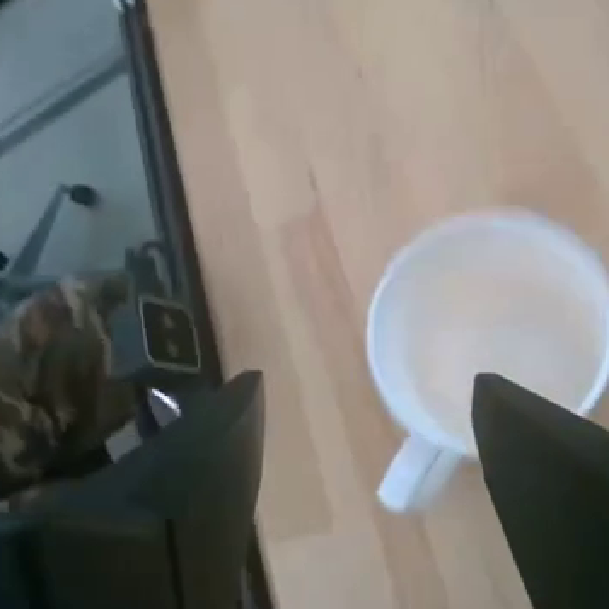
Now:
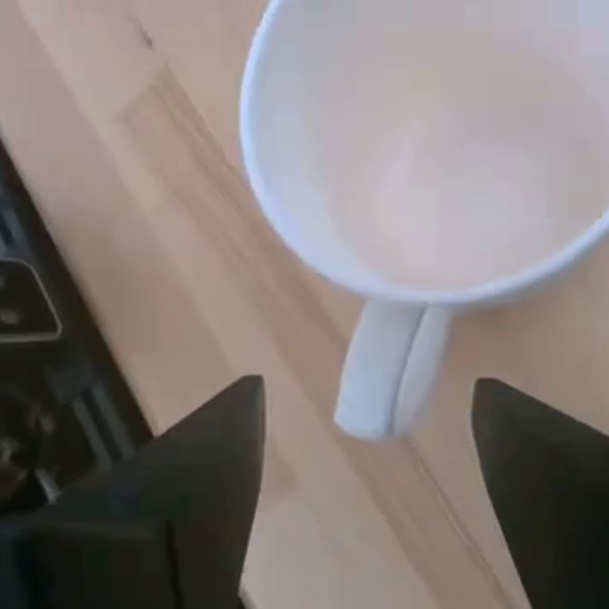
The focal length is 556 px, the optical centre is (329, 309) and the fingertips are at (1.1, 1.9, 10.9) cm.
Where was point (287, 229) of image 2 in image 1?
[378, 379]
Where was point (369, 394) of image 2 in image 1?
[400, 486]
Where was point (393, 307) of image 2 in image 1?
[424, 443]
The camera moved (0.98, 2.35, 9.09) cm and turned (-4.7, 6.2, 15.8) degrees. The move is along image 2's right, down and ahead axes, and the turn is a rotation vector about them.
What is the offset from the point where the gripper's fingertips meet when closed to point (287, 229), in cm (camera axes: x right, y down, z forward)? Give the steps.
Same point in image 1: (378, 379)
Lens distortion: small
Corrected for the turn = (378, 379) rotated by (4.7, -6.2, -15.8) degrees = (329, 326)
Parallax in y = 326 - 229 = 97 px
Pixels from centre = 326 - 309 = 17 px
Depth = (focal length * move down - pixels from centre * move ahead) / parallax = (556 * 2.35 - 17 * 9.09) / 97 = (1306.6 - 154.53) / 97 = 1152.07 / 97 = 11.9 cm
Right of the camera = (x - centre x) * depth / focal length = (287 - 329) * 11.9 / 556 = -0.9 cm
Down from the camera = (y - centre y) * depth / focal length = (229 - 309) * 11.9 / 556 = -1.7 cm
From the fingertips = (right, down, depth) - fingertips = (-0.9, -1.7, 11.9) - (1.1, 1.9, 10.9) = (-2.0, -3.6, 1.0) cm
Is that point where the fingertips would close? no
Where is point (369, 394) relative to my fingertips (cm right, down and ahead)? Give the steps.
Same point in image 1: (400, 486)
Lens distortion: small, but the point shifts too little to triangulate reliably
Depth by eye ≈ 12.2 cm
Right of the camera = (x - centre x) * depth / focal length = (369 - 329) * 12.2 / 556 = 0.9 cm
Down from the camera = (y - centre y) * depth / focal length = (394 - 309) * 12.2 / 556 = 1.9 cm
From the fingertips = (right, down, depth) - fingertips = (0.9, 1.9, 12.2) - (1.1, 1.9, 10.9) = (-0.2, 0.0, 1.3) cm
Is that point where the fingertips would close? maybe
